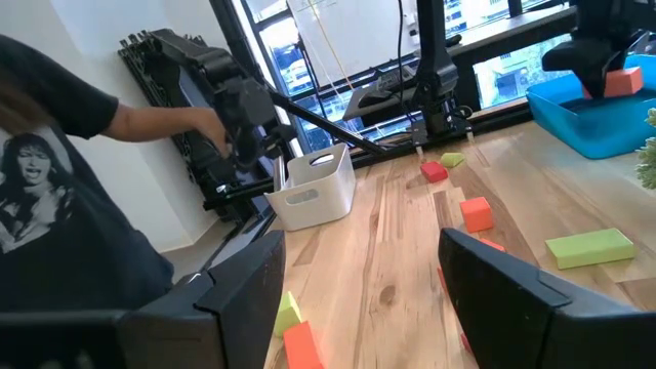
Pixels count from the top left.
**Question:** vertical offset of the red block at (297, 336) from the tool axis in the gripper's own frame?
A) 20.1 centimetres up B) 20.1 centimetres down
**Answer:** B) 20.1 centimetres down

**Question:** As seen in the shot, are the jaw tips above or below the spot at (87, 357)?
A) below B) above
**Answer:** B) above

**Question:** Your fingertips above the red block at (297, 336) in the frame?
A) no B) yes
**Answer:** B) yes

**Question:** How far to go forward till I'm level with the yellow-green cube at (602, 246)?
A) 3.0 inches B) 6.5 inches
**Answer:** B) 6.5 inches

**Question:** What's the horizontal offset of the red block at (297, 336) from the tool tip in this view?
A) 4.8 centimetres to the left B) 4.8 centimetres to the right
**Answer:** A) 4.8 centimetres to the left

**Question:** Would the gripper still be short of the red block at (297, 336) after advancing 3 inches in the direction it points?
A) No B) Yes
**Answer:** B) Yes

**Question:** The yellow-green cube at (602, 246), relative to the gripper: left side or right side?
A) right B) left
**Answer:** A) right

